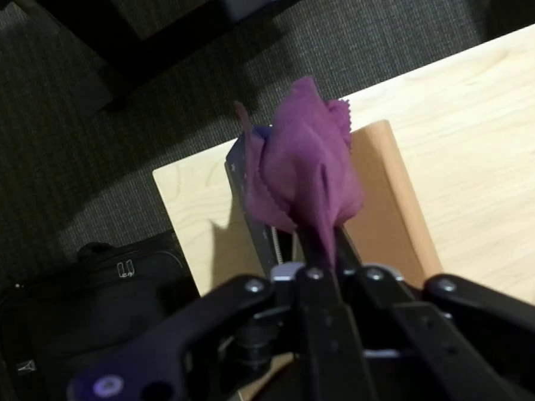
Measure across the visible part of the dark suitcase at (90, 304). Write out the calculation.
Real span ≈ 45.8 cm
Edges: (12, 384), (160, 234)
Span in the image = √((160 - 12)² + (384 - 234)²) = 211 px
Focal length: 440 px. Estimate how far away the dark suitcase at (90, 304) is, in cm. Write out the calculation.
Distance from the camera = focal length × real span / span in the image = 440 × 45.8 / 211 = 95.5 cm
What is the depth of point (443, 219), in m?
0.380
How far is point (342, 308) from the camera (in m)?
0.104
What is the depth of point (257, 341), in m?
0.122
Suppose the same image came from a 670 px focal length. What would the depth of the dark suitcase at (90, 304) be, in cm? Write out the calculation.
Distance from the camera = focal length × real span / span in the image = 670 × 45.8 / 211 = 145.4 cm
